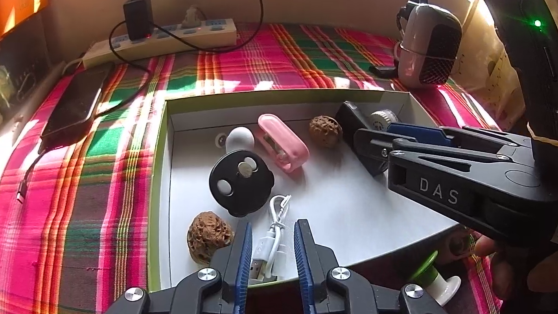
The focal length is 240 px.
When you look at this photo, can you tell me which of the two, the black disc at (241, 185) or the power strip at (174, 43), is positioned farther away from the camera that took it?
The power strip

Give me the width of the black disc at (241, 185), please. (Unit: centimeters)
About 4.1cm

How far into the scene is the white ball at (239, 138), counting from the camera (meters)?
About 0.171m

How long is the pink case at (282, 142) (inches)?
About 1.9in

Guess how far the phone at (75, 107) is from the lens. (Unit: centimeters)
About 20.6cm

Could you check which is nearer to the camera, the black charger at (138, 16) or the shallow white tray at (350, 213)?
The shallow white tray

